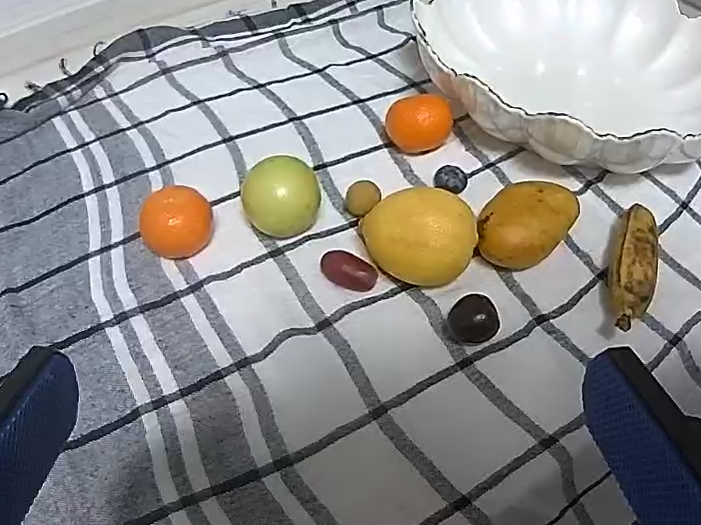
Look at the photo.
If I'm facing the camera, should I look to my left or right of the green apple to find the lemon?
Answer: Left.
To decrease the gap between the green apple and the lemon by moving only the green apple, do I sweep it right or left in the image?
Answer: Right.
